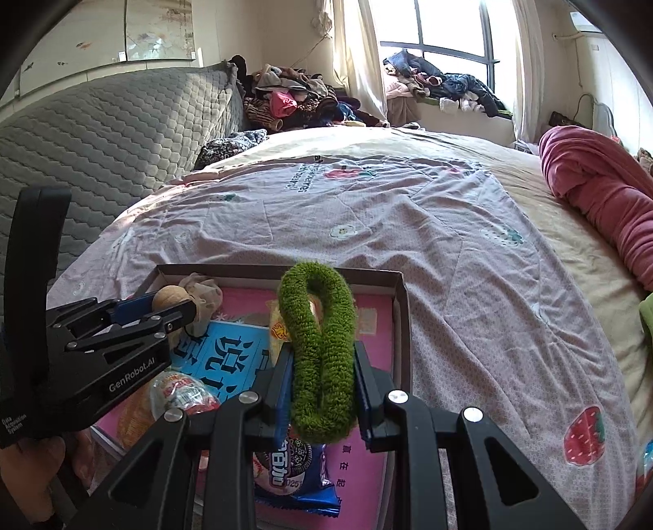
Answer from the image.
Depth to the spot at column 430, row 89, please. Measure in centimeters. Answer in a sentence. The camera is separated from the spot at column 430, row 89 by 172.3 cm.
Report the depth value at the spot at column 381, row 217. Measure in centimeters. Answer in a sentence. The camera sees the spot at column 381, row 217 at a depth of 34.1 cm.
What's the range from the camera to the spot at column 152, row 141 in centimeters? Answer in a sentence. The camera is separated from the spot at column 152, row 141 by 67.3 cm.
Depth to the spot at column 494, row 152, please. Measure in centimeters. Answer in a sentence. Relative to the camera, the spot at column 494, row 152 sits at a depth of 78.0 cm.
I'm trying to figure out how much farther back the spot at column 353, row 113 is than the spot at column 250, row 449. Any idea in centimeters? Answer in a sentence. The distance from the camera to the spot at column 353, row 113 exceeds that to the spot at column 250, row 449 by 144.6 cm.
Work out how far the spot at column 494, row 152 is from the spot at column 381, row 217. Measure in centimeters. Answer in a sentence. The spot at column 494, row 152 and the spot at column 381, row 217 are 91.9 cm apart.
Could you check if the spot at column 381, row 325 is closer to the camera than 40 cm? (yes/no) Yes.
